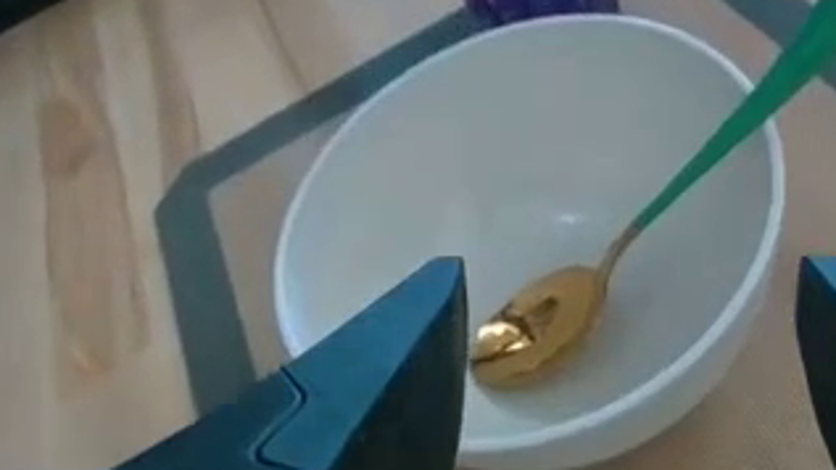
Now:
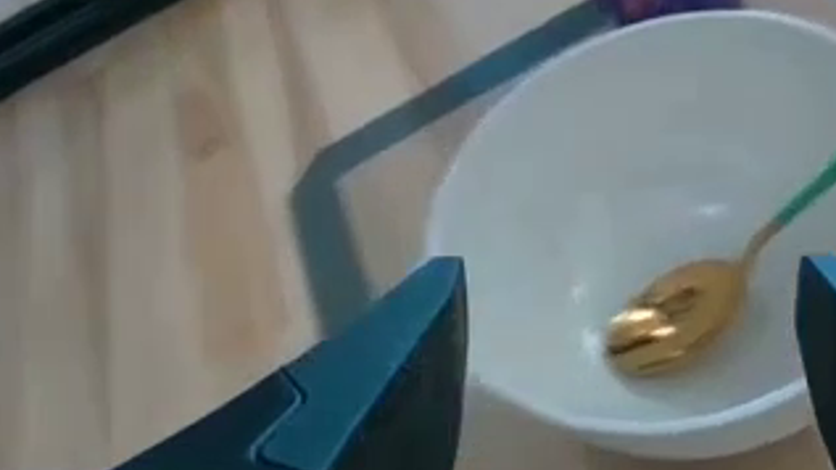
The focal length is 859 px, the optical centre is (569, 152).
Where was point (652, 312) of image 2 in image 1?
[510, 326]
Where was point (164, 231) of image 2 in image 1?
[23, 250]
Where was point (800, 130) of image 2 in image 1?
[659, 134]
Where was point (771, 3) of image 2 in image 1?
[648, 7]
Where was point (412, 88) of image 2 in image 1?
[288, 96]
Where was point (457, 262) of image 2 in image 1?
on the gripper
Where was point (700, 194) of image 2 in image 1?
[565, 200]
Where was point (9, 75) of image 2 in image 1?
out of view
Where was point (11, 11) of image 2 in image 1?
out of view
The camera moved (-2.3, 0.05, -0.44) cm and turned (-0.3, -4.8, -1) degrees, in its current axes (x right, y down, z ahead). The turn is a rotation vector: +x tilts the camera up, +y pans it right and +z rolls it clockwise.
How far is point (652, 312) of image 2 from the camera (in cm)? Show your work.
Match in image 1: (510, 326)
Lens distortion: small
Without the rotation = (510, 326) rotated by (0.3, 4.8, 1) degrees = (579, 320)
Disparity in x = 579 - 652 = -73 px
Pixels from centre = 579 - 569 = 10 px
Depth = (focal length * move right - pixels from centre * move ahead) / disparity = (859 * (-2.3) - 10 * (-0.44)) / (-73) = (-1975.7 - (-4.4)) / (-73) = -1971.3 / (-73) = 27.0 cm
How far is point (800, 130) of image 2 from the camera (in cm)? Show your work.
Match in image 1: (659, 134)
Lens distortion: small
Without the rotation = (659, 134) rotated by (0.3, 4.8, 1) degrees = (733, 131)
Disparity in x = 733 - 800 = -67 px
Pixels from centre = 733 - 569 = 164 px
Depth = (focal length * move right - pixels from centre * move ahead) / disparity = (859 * (-2.3) - 164 * (-0.44)) / (-67) = (-1975.7 - (-72.16)) / (-67) = -1903.54 / (-67) = 28.4 cm
